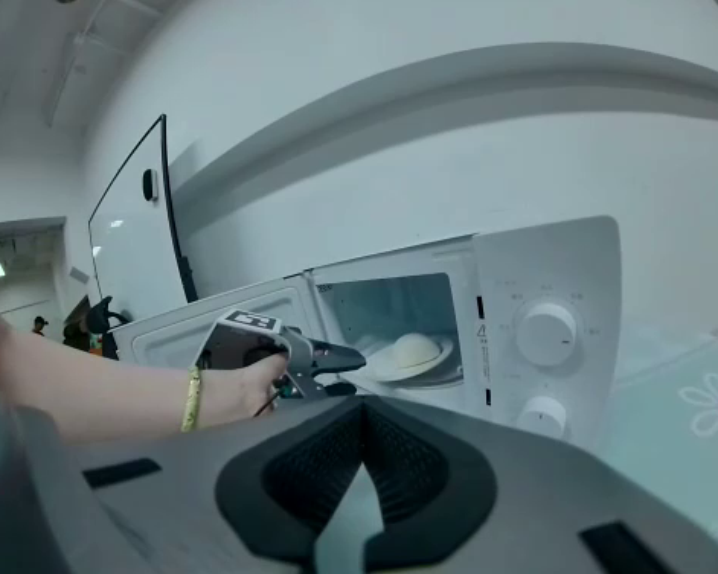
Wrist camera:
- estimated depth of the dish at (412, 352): 36.6 centimeters.
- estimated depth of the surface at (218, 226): 94.9 centimeters.
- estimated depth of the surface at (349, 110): 63.0 centimeters.
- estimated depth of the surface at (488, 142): 55.9 centimeters.
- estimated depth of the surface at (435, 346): 37.2 centimeters.
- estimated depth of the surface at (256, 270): 92.6 centimeters.
